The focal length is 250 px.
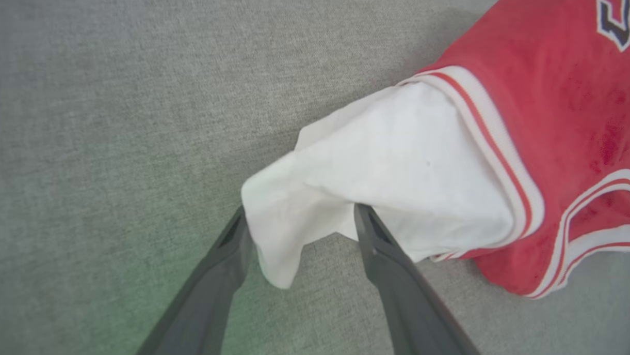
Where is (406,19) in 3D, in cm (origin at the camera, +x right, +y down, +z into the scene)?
(6.5, -11.2, 17.6)

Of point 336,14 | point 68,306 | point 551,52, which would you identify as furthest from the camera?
point 336,14

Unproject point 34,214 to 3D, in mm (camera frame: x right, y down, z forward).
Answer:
(-113, 15, 94)

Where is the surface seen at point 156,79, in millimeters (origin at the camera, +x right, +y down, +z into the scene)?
(-77, -47, 117)

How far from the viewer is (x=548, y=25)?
0.405 feet

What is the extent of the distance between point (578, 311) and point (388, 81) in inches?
9.04

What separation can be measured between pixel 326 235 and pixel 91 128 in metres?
0.12

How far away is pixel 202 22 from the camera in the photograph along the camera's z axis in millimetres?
130

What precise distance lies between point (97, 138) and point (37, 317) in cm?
7.4

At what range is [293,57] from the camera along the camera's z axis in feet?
0.46

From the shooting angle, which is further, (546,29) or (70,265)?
(546,29)

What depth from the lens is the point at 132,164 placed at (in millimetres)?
108

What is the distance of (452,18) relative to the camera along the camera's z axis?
192 millimetres

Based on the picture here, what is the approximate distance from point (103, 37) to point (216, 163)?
84 mm

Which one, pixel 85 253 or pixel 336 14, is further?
pixel 336 14

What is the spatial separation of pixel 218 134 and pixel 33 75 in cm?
8.6

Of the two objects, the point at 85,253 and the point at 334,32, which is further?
the point at 334,32

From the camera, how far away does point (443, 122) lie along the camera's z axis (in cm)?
10.4

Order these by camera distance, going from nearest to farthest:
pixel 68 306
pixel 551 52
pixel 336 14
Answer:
pixel 68 306
pixel 551 52
pixel 336 14

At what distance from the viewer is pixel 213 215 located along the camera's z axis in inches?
4.49

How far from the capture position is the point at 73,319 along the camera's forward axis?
0.305 feet

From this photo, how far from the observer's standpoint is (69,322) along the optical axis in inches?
3.64

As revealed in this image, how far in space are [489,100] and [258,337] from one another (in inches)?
5.60
